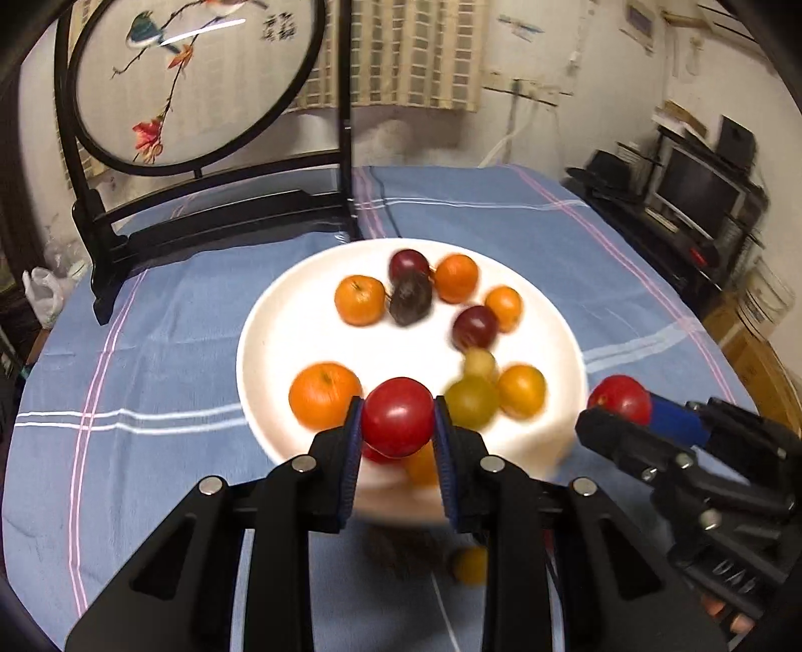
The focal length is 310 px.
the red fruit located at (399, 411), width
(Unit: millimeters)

roughly 26 mm

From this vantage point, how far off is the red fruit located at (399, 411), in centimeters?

10.3 cm.

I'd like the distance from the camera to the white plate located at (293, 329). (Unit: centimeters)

It's 23.8 cm away.

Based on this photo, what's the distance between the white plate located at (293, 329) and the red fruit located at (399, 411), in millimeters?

roughly 161 mm

